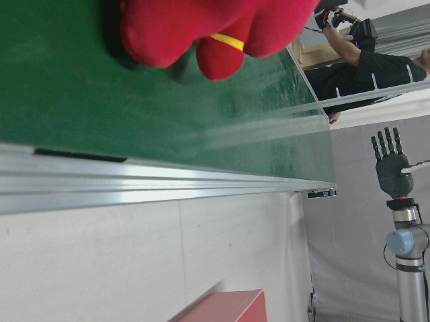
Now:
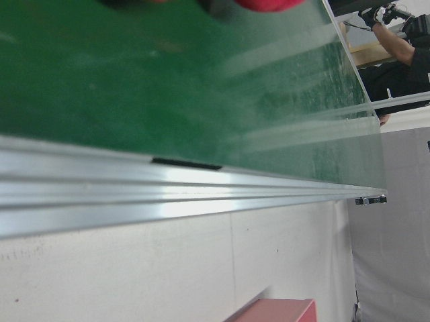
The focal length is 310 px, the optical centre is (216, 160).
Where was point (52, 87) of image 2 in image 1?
out of view
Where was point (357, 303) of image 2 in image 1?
[312, 292]
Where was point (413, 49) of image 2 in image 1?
[359, 51]
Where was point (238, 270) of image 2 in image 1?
[188, 265]
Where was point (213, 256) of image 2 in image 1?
[162, 253]
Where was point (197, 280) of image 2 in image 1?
[144, 278]
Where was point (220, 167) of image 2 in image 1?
[122, 159]
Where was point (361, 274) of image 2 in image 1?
[316, 264]
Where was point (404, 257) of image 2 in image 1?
[354, 246]
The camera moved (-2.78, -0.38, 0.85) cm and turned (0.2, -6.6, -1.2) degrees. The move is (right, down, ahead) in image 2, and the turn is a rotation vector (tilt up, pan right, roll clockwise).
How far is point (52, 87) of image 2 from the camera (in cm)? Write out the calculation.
Same point in image 1: out of view, so can't triangulate
Depth by eye: about 10.8 cm
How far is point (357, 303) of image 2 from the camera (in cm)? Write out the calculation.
Same point in image 1: (312, 292)
Lens distortion: small
With the camera's turn undone = (312, 292) rotated by (-0.2, 6.6, 1.2) degrees = (350, 302)
Shift in x = 350 - 357 = -7 px, too small to triangulate
Depth by eye: about 145.9 cm
